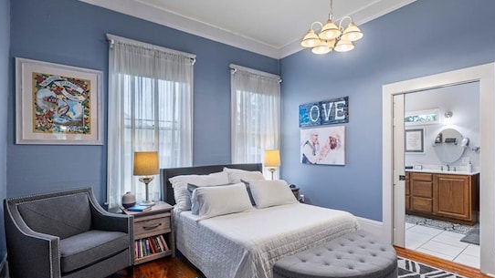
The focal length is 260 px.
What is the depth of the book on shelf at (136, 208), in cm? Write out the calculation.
Edge pixels: (121, 207), (152, 207)
Physical size ≈ 35.6 cm
Size in the image = 152 - 121 = 31 px
Distance from the camera = focal length × physical size / size in the image = 260 × 35.6 / 31 = 298.6 cm
